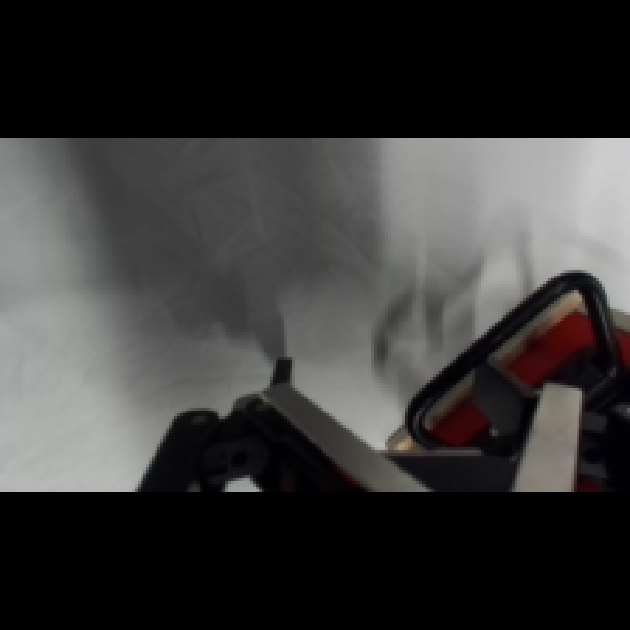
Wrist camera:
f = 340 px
(1) which is nearer, the point at (x=285, y=291) or the point at (x=569, y=248)
Answer in a sentence.
Solution: Of the point at (x=285, y=291) and the point at (x=569, y=248), the one in front from the camera's view is the point at (x=285, y=291).
(2) which is nearer, the point at (x=43, y=372) or the point at (x=502, y=240)
Answer in a sentence.
Solution: Of the point at (x=43, y=372) and the point at (x=502, y=240), the one in front from the camera's view is the point at (x=43, y=372).
(3) which is nearer, the point at (x=507, y=156) or the point at (x=468, y=310)
Answer in a sentence.
Solution: Of the point at (x=507, y=156) and the point at (x=468, y=310), the one in front from the camera's view is the point at (x=507, y=156).
(4) the depth at the point at (x=594, y=226) in metres? Answer in a sentence.
Solution: The point at (x=594, y=226) is at a depth of 0.186 m.
